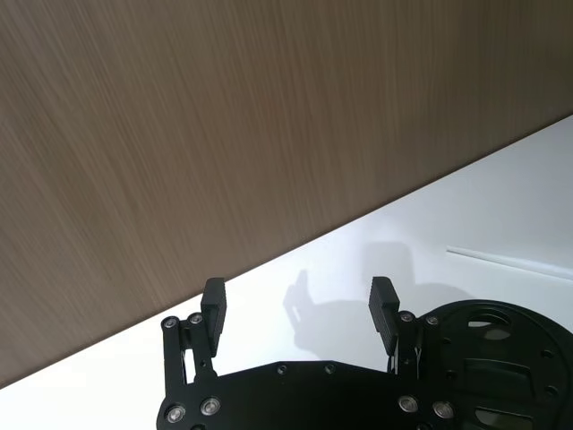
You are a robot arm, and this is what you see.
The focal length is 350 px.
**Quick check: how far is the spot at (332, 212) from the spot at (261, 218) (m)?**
0.099 metres

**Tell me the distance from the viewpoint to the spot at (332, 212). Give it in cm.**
46.0 centimetres

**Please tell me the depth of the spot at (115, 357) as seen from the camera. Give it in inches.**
14.1 inches

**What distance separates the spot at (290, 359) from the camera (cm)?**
30.4 centimetres

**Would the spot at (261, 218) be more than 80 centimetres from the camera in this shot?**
No

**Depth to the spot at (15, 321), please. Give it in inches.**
13.2 inches

